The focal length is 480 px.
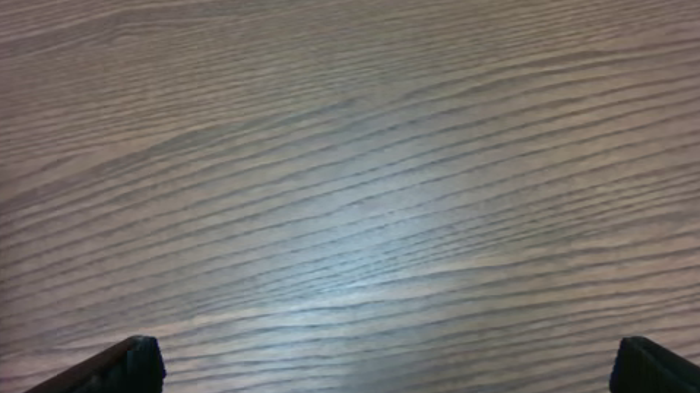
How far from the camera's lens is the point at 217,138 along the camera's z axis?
12.47 inches

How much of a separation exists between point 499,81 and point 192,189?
0.696 feet

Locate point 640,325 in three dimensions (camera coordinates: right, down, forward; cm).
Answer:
(17.0, 7.5, 26.6)

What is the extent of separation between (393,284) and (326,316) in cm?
4.4

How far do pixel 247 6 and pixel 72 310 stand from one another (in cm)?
22.9

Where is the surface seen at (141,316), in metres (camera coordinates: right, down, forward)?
(-0.125, 0.072, 0.294)

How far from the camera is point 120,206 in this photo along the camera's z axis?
1.021 feet

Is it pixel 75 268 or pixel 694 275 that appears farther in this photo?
pixel 75 268

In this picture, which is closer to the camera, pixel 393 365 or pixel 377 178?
pixel 393 365

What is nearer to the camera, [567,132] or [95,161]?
[567,132]

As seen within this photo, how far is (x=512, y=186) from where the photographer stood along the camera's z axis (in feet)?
0.96

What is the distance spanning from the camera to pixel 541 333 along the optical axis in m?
0.27

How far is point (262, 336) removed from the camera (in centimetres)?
28.5

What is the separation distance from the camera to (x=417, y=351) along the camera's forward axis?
27.5 cm

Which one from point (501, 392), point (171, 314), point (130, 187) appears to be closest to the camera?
point (501, 392)

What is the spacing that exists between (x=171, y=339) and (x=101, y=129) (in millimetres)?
148

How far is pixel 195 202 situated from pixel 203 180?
15 mm

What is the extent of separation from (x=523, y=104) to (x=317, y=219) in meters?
0.15

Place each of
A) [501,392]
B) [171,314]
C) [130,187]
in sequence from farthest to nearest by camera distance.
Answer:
[130,187] → [171,314] → [501,392]

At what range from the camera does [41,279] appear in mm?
305

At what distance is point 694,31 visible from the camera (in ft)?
1.00

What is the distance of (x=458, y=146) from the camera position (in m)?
0.30

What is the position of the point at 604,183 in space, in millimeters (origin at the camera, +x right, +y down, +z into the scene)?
(160, -8, 287)
